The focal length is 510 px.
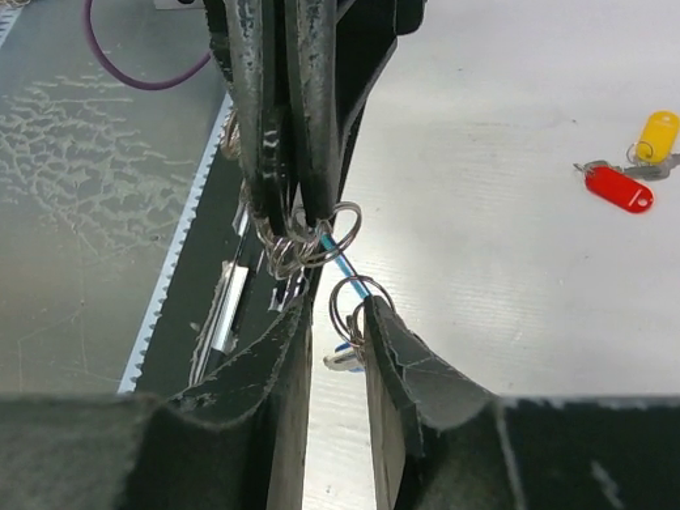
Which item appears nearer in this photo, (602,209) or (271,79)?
(271,79)

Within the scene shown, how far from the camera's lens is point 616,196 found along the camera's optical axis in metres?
0.365

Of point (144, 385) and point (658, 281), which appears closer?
point (658, 281)

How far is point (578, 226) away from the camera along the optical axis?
1.207 feet

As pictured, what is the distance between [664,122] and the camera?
377 millimetres

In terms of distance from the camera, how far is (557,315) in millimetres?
349

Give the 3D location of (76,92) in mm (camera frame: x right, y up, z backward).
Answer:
(-287, 178, -552)

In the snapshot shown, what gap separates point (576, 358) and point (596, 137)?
0.174 metres

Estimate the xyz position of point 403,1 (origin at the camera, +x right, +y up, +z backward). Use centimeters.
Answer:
(1.8, 7.0, -14.0)

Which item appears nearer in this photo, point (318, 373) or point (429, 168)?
point (318, 373)

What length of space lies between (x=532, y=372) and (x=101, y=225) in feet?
1.275

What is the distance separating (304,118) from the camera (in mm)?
84

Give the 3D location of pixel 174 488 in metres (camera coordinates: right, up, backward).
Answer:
(-0.012, -0.017, -0.037)

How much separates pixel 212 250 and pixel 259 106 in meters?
0.361

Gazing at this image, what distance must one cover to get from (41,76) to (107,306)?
319 mm

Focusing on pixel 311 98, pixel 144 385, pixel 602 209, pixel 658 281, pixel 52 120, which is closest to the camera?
pixel 311 98

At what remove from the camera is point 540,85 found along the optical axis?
419mm

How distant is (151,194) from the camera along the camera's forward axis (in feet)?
1.548

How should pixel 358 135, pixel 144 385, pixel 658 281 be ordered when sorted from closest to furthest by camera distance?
pixel 658 281, pixel 144 385, pixel 358 135

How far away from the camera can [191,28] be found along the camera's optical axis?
1.802 ft

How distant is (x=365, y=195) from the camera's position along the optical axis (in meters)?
0.421

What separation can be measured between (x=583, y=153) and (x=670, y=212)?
0.242 ft

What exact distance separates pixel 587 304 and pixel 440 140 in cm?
17.3
